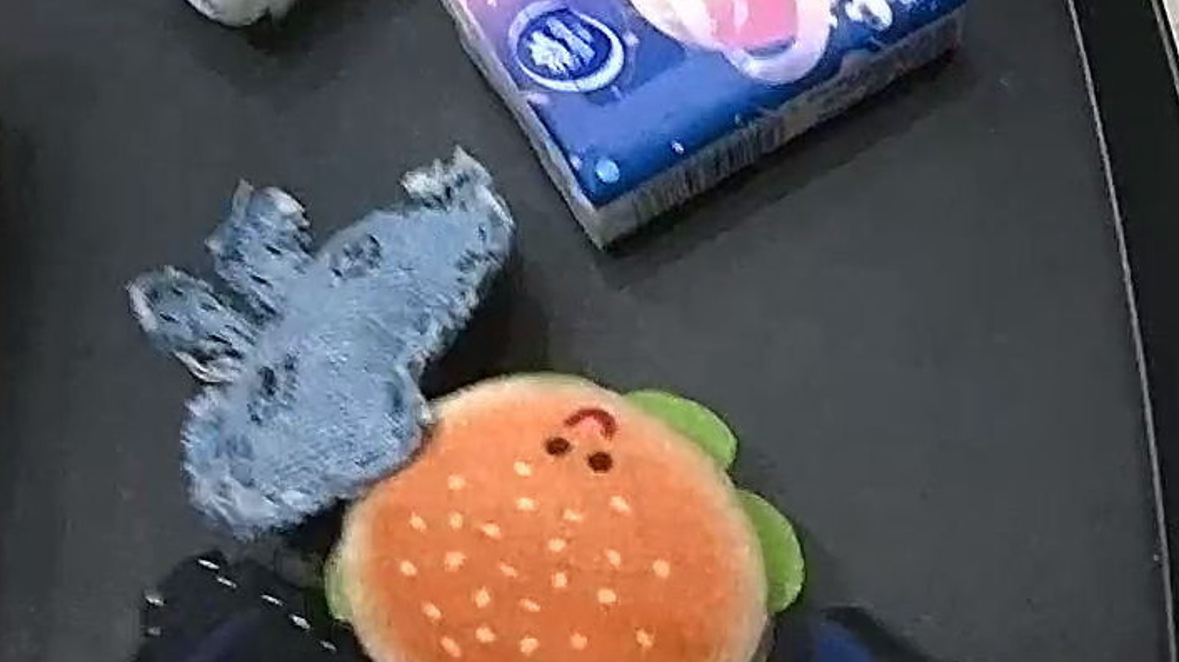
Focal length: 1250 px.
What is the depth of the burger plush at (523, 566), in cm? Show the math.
True size ~ 5.8 cm
Endpoints: (356, 501), (764, 660)
Apparent size = sqrt((764 - 356)**2 + (660 - 501)**2) = 438 px
Depth = focal length * true size / apparent size = 1250 * 5.8 / 438 = 16.6 cm
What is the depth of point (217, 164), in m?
0.227
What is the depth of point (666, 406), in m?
0.174
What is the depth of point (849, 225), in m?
0.194
